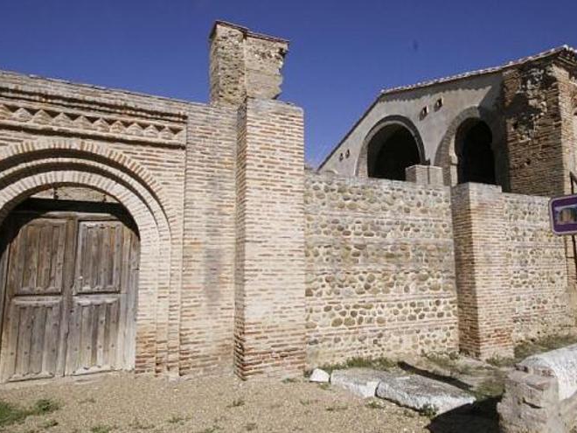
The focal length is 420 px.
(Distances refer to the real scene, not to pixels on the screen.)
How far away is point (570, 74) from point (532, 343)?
8.01 meters

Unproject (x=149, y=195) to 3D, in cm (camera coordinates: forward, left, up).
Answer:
(647, 206, 31)

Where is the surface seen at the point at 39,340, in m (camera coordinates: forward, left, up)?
(6.23, 3.46, -1.74)

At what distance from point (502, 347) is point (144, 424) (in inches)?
250

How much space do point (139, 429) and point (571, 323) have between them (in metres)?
9.81

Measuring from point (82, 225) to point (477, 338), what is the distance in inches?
274

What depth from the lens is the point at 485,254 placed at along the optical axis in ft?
25.8

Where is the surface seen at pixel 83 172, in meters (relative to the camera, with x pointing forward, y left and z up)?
(6.32, 2.92, 0.63)

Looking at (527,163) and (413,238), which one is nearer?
(413,238)

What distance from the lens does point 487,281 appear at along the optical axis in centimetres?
779

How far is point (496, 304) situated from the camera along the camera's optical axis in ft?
25.5

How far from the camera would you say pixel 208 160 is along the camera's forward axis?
6.67 metres

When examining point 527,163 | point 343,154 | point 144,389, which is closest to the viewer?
point 144,389

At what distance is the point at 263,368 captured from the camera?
6115mm

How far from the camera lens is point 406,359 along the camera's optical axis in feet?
24.0

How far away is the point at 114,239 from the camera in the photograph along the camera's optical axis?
265 inches

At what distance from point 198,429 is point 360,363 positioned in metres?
3.31

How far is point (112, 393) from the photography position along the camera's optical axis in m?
5.68

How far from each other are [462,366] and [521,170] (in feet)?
23.7

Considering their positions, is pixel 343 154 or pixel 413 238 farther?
pixel 343 154

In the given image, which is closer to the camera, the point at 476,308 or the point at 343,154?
the point at 476,308

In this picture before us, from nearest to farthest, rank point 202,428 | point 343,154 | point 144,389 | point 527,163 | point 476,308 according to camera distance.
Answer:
point 202,428
point 144,389
point 476,308
point 527,163
point 343,154

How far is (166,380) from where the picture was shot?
611 cm
